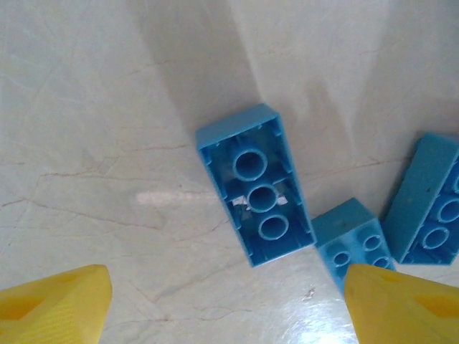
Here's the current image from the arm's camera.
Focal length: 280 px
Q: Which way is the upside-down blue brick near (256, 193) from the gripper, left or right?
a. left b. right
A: b.
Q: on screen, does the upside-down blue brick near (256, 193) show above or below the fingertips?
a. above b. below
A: a.
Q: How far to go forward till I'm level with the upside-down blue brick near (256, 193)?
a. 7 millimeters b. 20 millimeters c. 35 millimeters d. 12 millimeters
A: c.
